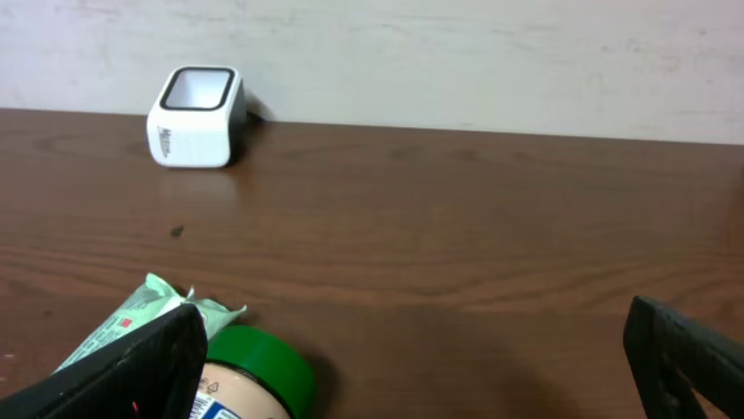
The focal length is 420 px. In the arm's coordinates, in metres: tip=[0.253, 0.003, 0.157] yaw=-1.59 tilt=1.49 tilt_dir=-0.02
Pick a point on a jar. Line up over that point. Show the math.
Jar: at (258, 386)
Where the gripper would land: below the picture
Error right in the picture ~ -0.066 m
Error up in the picture ~ 0.058 m
Picture right, in the arm's axes = (cos(yaw), sin(yaw)) = (cos(-1.59), sin(-1.59)) = (-0.019, -1.000)
Picture up, in the arm's axes = (-sin(yaw), cos(yaw)) = (1.000, -0.019)
Move = error right * picture right + error up * picture up = -0.066 * (-0.019, -1.000) + 0.058 * (1.000, -0.019) = (0.059, 0.065) m
Target = tip + move = (0.253, 0.003) + (0.059, 0.065) = (0.312, 0.068) m
Length of the move = sqrt(0.059**2 + 0.065**2) = 0.088 m
Lined up to begin with (within 0.02 m)? 0.088 >= 0.02, so no
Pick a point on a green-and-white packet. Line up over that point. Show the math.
Green-and-white packet: at (156, 298)
Where the gripper would land: below the picture
Error right in the picture ~ -0.170 m
Error up in the picture ~ 0.144 m
Picture right, in the arm's axes = (cos(yaw), sin(yaw)) = (cos(-1.59), sin(-1.59)) = (-0.019, -1.000)
Picture up, in the arm's axes = (-sin(yaw), cos(yaw)) = (1.000, -0.019)
Move = error right * picture right + error up * picture up = -0.170 * (-0.019, -1.000) + 0.144 * (1.000, -0.019) = (0.147, 0.167) m
Target = tip + move = (0.253, 0.003) + (0.147, 0.167) = (0.400, 0.170) m
Length of the move = sqrt(0.147**2 + 0.167**2) = 0.222 m
Lined up to begin with (within 0.02 m)? 0.222 >= 0.02, so no
